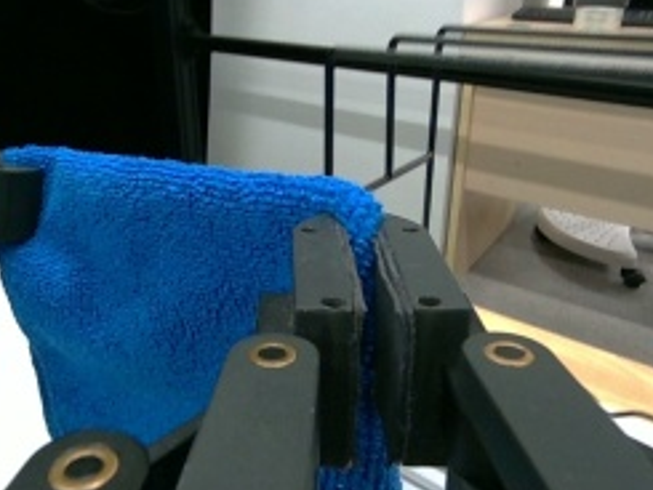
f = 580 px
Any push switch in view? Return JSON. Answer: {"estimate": false}
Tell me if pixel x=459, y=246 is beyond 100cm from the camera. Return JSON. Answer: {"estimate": true}
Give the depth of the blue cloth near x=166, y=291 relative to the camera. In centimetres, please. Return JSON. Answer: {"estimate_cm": 16}
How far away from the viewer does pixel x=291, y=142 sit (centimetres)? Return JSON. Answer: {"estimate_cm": 182}
